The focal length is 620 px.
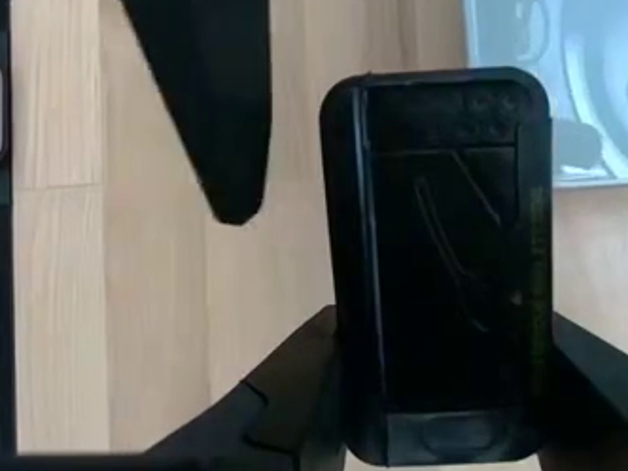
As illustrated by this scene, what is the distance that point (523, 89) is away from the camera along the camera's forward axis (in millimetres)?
78

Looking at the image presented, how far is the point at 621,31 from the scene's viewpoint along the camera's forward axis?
0.734 feet

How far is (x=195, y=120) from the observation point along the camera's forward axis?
8.6cm

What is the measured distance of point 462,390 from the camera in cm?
8.4

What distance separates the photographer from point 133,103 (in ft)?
0.90

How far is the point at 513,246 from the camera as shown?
8.0cm

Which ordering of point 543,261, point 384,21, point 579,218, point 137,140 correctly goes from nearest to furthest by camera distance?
point 543,261 → point 579,218 → point 384,21 → point 137,140

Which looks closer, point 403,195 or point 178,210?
point 403,195

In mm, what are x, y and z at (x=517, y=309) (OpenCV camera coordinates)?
(28, 10, 81)

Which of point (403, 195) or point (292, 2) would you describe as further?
point (292, 2)

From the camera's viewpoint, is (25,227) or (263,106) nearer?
(263,106)

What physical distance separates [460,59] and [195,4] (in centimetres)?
18.3

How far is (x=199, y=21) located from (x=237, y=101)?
0.01 metres

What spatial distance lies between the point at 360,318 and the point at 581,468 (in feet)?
0.11

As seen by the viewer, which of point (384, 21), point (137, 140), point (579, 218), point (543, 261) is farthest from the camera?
point (137, 140)

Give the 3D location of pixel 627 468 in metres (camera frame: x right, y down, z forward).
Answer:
(0.033, 0.025, 0.062)

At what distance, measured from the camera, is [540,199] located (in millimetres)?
79

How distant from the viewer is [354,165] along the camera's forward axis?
3.25 inches

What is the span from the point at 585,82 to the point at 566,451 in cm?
18.7

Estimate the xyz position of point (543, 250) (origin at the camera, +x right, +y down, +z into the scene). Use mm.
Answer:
(31, 2, 80)

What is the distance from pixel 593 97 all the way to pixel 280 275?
14.3 centimetres

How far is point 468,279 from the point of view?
0.269 feet

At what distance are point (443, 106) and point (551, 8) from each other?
0.18 m
